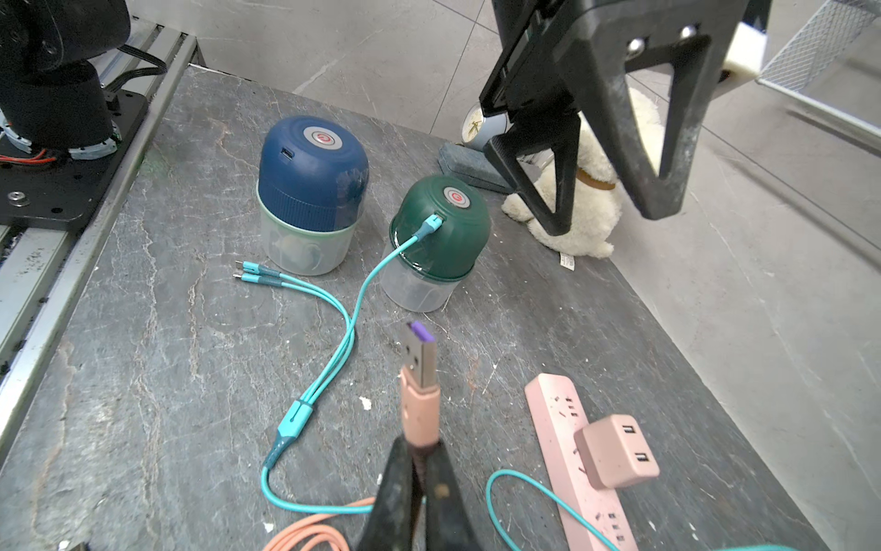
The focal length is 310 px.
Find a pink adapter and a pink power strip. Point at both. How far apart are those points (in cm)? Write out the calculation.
Pink adapter: pixel (598, 456), depth ≈ 24.4 cm
Pink power strip: pixel (552, 396), depth ≈ 28.9 cm
Difference across the image ≈ 3.2 cm
Depth difference = 28.9 - 24.4 = 4.5 cm
Distance = √(difference across the image² + depth difference²) = √(3.2² + 4.5²) = 5.5 cm
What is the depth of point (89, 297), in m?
0.215
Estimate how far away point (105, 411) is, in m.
0.183
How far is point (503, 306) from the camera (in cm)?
38.5
